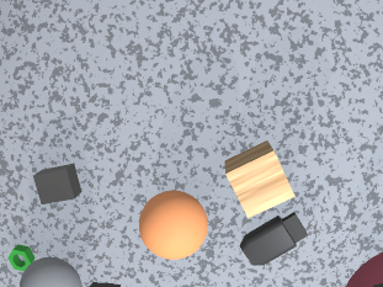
Looking at this photo, what's the depth of the ball at pixel column 172, row 224? Use a full sentence.
Answer: The ball at pixel column 172, row 224 lies at roughly 20.5cm from the camera.
What's the distance to the spot at column 6, row 102 from the camera position? Use a full sentence.
Answer: In camera coordinates, the spot at column 6, row 102 has a depth of 23.7cm.
How far into the scene is the nut at pixel column 23, row 253, counting from the camera? Use a full sentence.
Answer: From where the picture was taken, the nut at pixel column 23, row 253 is about 24.8cm away.
Say the depth of the plug at pixel column 272, row 239. Use a full sentence.
Answer: From the viewpoint of this photo, the plug at pixel column 272, row 239 is 23.1cm away.
is the cube at pixel column 257, row 179 behind the spot at column 14, row 224 depth-wise
(Y/N)
Answer: N.
